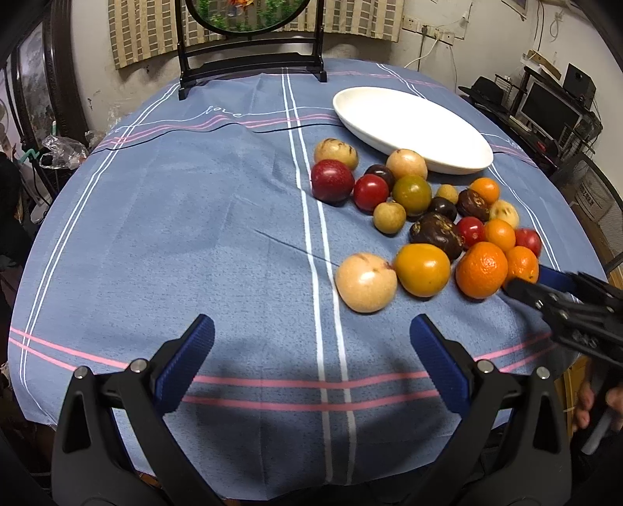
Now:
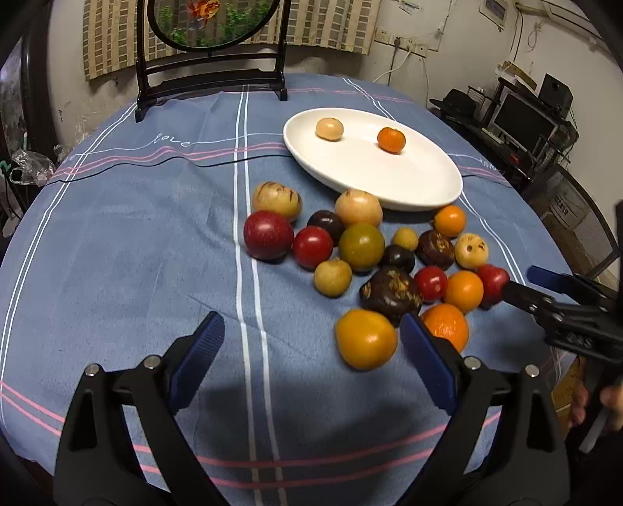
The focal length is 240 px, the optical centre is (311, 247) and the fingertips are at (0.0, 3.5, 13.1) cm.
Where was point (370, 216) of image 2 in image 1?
[418, 170]
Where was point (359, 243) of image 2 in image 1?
[411, 190]
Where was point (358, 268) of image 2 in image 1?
[409, 213]
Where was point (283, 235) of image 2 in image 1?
[346, 180]
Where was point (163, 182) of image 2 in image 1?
[224, 142]
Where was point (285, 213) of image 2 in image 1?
[346, 163]
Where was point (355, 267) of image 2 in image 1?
[407, 211]
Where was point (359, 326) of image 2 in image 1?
[417, 254]
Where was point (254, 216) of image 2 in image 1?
[321, 163]
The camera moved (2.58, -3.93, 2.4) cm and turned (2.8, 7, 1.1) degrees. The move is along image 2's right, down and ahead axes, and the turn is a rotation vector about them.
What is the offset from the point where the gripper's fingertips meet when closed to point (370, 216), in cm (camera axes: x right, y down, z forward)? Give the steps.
In image 1: (418, 170)
Lens distortion: too large to triangulate
Depth ≈ 20.3 cm
Right of the camera ≈ 5.2 cm
Down from the camera ≈ -2.7 cm
From the fingertips = (right, down, depth) - fingertips = (5.2, -2.7, 20.3) - (0.0, 3.5, 13.1) = (5.2, -6.2, 7.2) cm
Would closing now pinch that exact spot? no
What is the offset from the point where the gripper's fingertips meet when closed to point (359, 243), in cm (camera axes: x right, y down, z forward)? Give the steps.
In image 1: (411, 190)
Lens distortion: too large to triangulate
Depth ≈ 18.0 cm
Right of the camera = (x - centre x) * depth / focal length = (359 - 311) * 18.0 / 240 = 3.6 cm
Down from the camera = (y - centre y) * depth / focal length = (243 - 247) * 18.0 / 240 = -0.3 cm
From the fingertips = (right, down, depth) - fingertips = (3.6, -0.3, 18.0) - (0.0, 3.5, 13.1) = (3.6, -3.8, 4.9) cm
Would closing now pinch that exact spot? no
